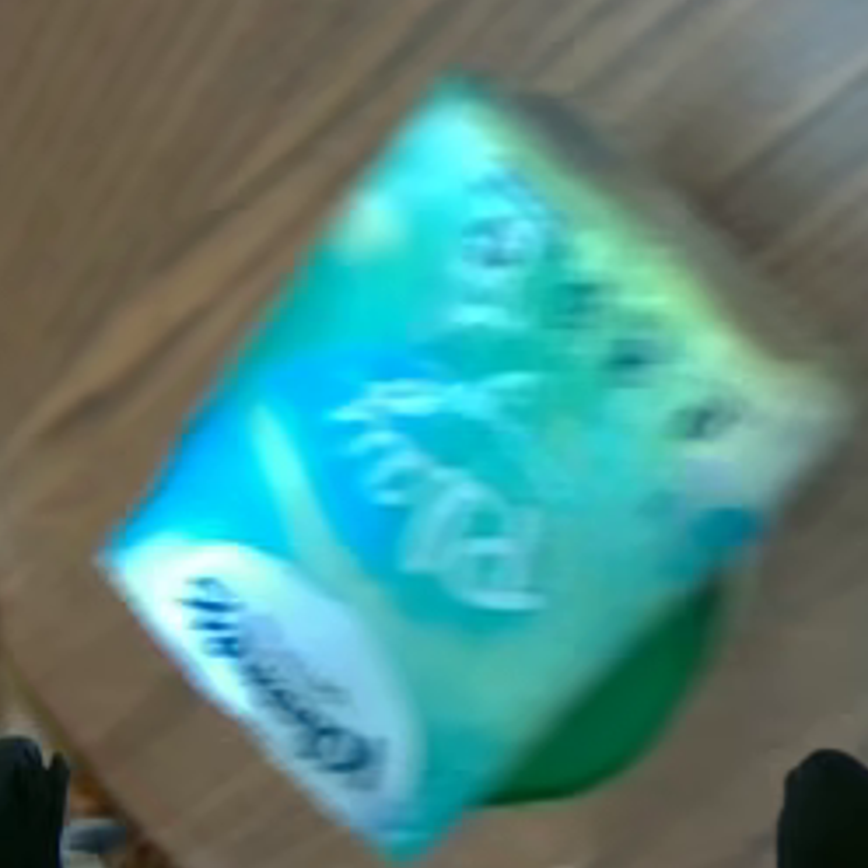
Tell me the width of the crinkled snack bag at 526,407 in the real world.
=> Edge to edge, the crinkled snack bag at 526,407 spans 5.1 centimeters.
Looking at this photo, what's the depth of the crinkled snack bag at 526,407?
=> The range from the camera to the crinkled snack bag at 526,407 is 11.0 centimeters.
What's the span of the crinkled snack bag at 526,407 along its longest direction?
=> The physical length of the crinkled snack bag at 526,407 comes to roughly 7.5 centimeters.
